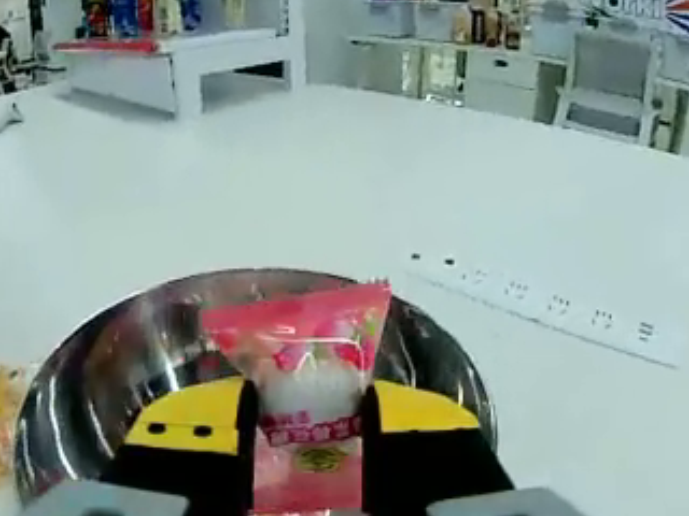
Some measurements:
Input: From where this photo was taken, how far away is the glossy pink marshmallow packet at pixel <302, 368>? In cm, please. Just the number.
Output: 11.0
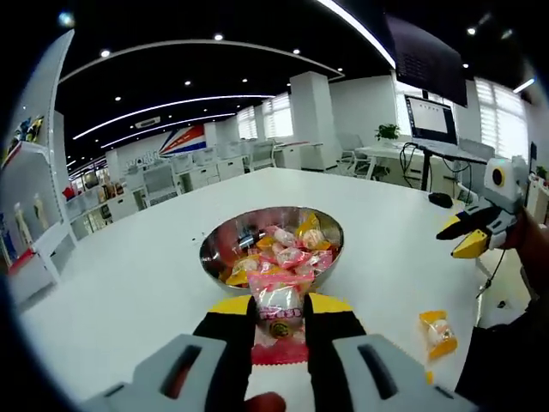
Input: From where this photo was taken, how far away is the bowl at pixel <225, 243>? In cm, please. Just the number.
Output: 28.8
